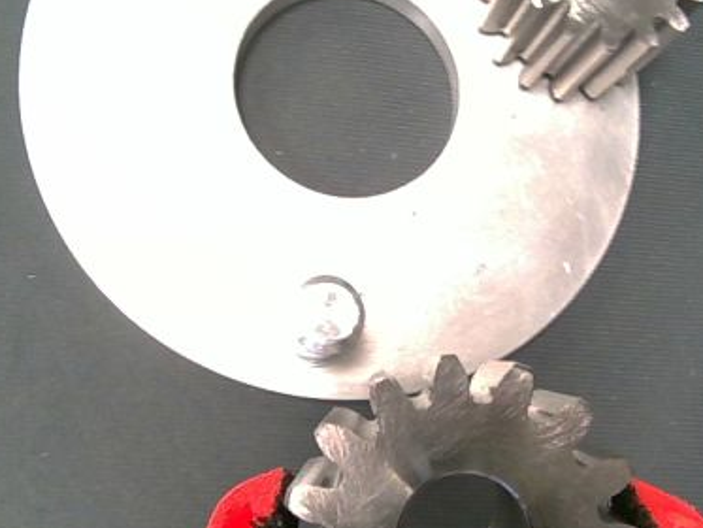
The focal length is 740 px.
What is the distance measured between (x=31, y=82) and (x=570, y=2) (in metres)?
0.113

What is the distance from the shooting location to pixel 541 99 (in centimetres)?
17.3

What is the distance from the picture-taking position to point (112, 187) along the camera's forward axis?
0.523 feet

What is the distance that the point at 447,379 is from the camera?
83 millimetres

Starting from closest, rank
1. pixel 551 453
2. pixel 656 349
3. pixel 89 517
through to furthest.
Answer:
pixel 551 453 < pixel 89 517 < pixel 656 349

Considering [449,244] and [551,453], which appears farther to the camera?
[449,244]

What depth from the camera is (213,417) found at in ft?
0.514

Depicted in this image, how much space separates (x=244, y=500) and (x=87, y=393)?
8.2 centimetres

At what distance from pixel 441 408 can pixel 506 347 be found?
8.4 cm

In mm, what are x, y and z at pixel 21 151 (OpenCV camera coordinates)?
(-71, -24, 161)

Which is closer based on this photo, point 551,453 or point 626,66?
point 551,453

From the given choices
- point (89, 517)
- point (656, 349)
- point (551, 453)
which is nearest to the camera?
point (551, 453)

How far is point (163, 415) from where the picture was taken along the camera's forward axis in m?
0.156

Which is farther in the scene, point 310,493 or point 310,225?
point 310,225

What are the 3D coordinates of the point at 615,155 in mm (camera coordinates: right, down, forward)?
(63, -26, 174)

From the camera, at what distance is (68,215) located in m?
0.157

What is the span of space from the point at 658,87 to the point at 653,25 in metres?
0.037

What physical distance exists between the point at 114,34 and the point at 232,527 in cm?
12.1

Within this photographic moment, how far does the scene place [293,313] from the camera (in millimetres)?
158

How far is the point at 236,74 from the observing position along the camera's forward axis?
0.169m

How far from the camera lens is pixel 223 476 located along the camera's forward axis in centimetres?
15.5

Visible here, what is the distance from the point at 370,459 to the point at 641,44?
0.113 m

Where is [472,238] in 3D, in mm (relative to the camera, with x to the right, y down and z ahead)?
(27, -6, 166)
